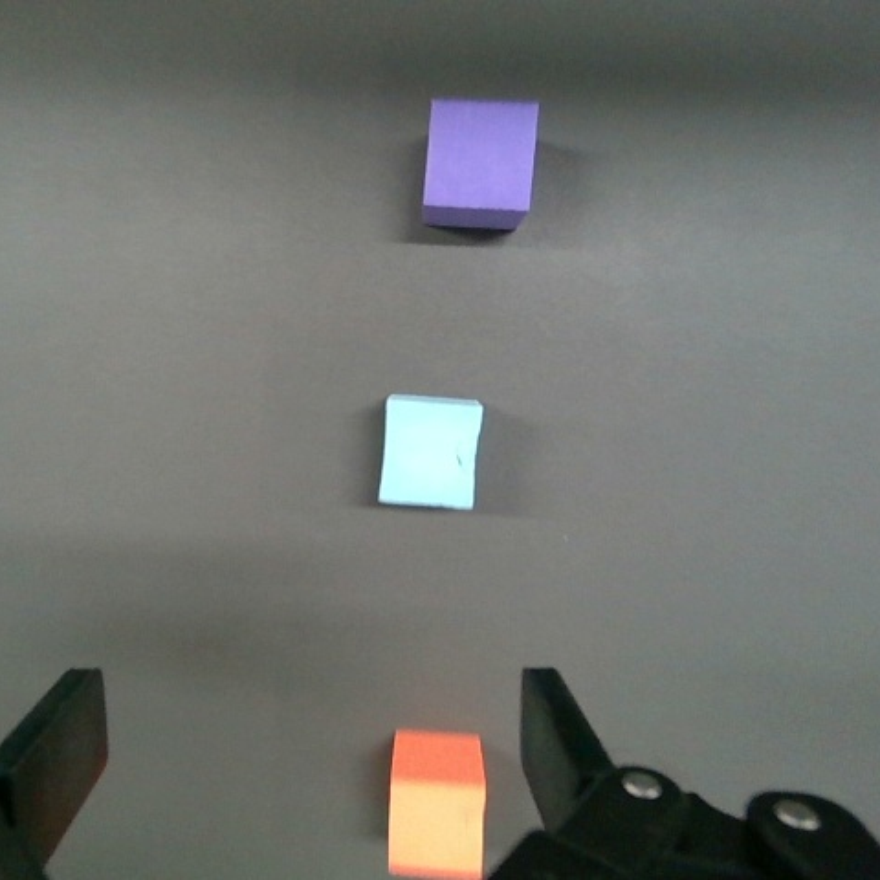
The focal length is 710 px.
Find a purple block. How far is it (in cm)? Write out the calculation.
Pixel: (481, 147)
Opposite edges: (476, 228), (484, 102)
Apparent size = sqrt((484 - 476)^2 + (228 - 102)^2) = 126 px
Real size: about 7.2 cm
Distance from the camera = focal length * real size / apparent size = 710 * 7.2 / 126 = 40.6 cm
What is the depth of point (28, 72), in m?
0.49
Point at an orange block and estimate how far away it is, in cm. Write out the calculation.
Pixel: (437, 770)
Opposite edges: (391, 803), (485, 806)
Apparent size = sqrt((485 - 391)^2 + (806 - 803)^2) = 94 px
Real size: about 5.9 cm
Distance from the camera = focal length * real size / apparent size = 710 * 5.9 / 94 = 44.6 cm
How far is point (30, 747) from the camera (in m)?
0.12
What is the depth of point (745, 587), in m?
0.47
